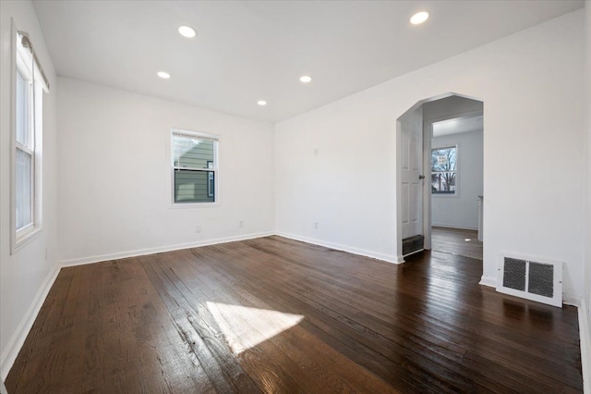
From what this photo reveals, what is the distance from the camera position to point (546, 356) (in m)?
1.52

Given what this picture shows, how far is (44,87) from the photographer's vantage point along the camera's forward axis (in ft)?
7.93

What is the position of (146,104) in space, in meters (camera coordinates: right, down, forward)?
(-2.43, -1.50, 4.02)

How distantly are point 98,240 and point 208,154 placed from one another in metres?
2.24

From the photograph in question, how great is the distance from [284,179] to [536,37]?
4.17m

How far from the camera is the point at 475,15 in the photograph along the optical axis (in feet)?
7.16

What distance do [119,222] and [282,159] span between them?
3209 millimetres

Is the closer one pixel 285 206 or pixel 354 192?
pixel 354 192

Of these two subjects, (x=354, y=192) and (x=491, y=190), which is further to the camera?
(x=354, y=192)

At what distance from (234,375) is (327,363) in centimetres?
54

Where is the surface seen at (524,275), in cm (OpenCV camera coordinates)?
(218, 74, 234)

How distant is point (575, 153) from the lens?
7.09 ft

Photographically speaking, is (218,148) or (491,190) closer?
(491,190)

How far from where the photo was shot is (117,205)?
3762 millimetres

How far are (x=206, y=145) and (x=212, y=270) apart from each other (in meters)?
2.61

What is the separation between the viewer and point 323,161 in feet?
14.9

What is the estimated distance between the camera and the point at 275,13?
2176 millimetres

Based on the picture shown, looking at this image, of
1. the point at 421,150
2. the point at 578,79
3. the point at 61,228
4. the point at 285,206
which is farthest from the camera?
the point at 285,206

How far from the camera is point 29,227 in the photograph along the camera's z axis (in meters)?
2.24

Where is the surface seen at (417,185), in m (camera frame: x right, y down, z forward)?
(2.03, -0.19, 4.10)

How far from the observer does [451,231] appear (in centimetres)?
623

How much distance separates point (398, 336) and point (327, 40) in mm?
2745

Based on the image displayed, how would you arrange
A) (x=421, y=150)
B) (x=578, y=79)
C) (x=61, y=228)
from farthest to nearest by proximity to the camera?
(x=421, y=150) → (x=61, y=228) → (x=578, y=79)
